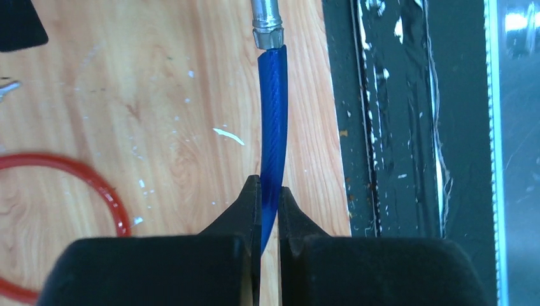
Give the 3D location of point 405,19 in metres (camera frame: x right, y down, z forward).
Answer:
(0.126, -0.131, 0.262)

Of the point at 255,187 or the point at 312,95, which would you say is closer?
the point at 255,187

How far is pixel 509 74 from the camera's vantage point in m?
0.264

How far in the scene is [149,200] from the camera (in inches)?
11.51

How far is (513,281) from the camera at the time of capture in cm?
29.2

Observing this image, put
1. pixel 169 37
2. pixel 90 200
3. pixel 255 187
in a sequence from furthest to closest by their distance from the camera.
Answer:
pixel 90 200
pixel 169 37
pixel 255 187

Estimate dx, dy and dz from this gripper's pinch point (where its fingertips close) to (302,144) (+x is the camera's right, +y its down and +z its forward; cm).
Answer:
(2.8, -3.0, 13.2)

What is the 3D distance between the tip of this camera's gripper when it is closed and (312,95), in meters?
0.153

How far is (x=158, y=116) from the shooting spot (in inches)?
11.04

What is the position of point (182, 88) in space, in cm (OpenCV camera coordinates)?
(-9.3, -6.7, 27.6)

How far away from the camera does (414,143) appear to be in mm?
278

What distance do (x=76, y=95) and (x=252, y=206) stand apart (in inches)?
10.75

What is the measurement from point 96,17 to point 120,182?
6.55 inches

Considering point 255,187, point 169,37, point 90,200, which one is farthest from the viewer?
point 90,200

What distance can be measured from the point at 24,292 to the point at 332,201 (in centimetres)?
35.8

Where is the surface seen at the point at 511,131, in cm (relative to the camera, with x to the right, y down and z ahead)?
(23.6, -2.4, 27.1)

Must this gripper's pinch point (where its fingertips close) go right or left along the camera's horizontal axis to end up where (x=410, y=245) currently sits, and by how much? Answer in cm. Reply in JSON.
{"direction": "right", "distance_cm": 1.8}

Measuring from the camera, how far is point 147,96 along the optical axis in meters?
0.278

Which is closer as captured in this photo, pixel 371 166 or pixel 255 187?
pixel 255 187

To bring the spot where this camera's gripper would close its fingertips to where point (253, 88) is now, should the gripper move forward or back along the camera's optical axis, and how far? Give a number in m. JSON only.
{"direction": "forward", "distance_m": 0.126}

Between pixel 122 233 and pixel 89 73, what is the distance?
0.169m

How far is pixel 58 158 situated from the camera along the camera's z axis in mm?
287

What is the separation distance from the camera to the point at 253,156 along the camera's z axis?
0.284m

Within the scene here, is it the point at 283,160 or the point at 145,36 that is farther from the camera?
the point at 145,36

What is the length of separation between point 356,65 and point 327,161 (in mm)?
100

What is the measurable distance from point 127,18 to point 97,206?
0.198 m

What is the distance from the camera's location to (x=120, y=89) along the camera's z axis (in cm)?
27.8
